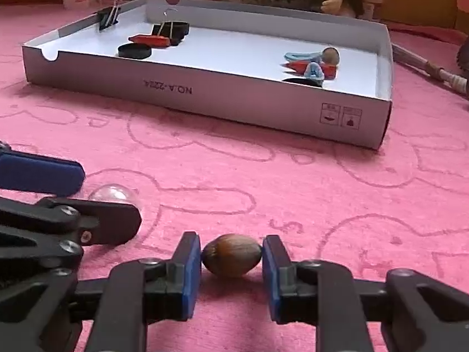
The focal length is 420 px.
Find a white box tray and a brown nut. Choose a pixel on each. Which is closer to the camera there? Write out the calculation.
White box tray: at (213, 109), depth ≈ 28.9 cm
Brown nut: at (233, 256), depth ≈ 15.3 cm
Depths: 15.3 < 28.9
Answer: brown nut
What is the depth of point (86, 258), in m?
0.176
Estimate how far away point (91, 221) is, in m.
0.162
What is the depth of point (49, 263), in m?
0.109
